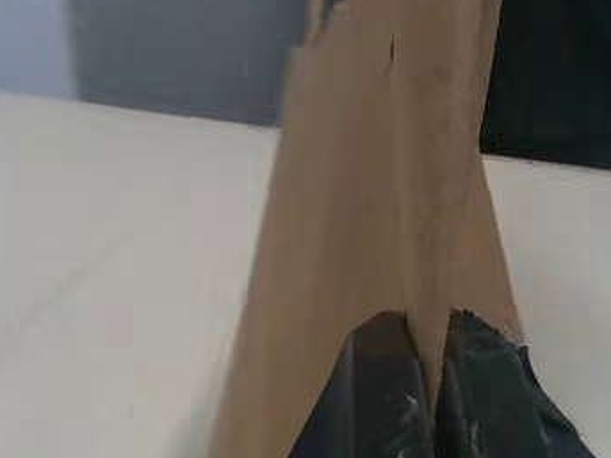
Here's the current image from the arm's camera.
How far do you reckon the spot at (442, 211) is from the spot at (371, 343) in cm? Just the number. 1.7
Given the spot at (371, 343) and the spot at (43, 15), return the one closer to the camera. spot at (371, 343)
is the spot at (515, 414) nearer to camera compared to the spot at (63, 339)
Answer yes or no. yes
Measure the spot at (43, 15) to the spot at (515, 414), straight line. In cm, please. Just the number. 95.6
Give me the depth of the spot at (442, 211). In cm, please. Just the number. 8.0
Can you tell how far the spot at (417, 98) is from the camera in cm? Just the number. 8.3
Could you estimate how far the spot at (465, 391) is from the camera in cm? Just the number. 6.8
